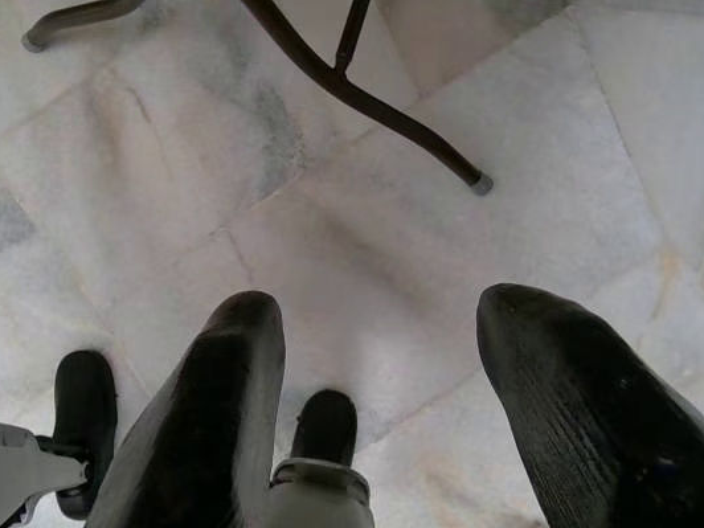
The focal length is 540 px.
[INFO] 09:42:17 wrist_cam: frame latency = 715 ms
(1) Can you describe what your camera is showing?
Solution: Two dark gripper fingers point out over a pale, marble-look tiled floor, with dark metal legs with grey end caps at the top and black and white parts at the lower left.
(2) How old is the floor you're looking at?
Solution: I can't tell the floor's age from a photo.
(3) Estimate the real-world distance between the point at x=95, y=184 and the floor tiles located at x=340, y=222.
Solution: 31.9 cm
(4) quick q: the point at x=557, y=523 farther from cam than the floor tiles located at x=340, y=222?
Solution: No
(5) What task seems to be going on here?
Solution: No clear task; nothing is being held
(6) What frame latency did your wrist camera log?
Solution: 715 ms
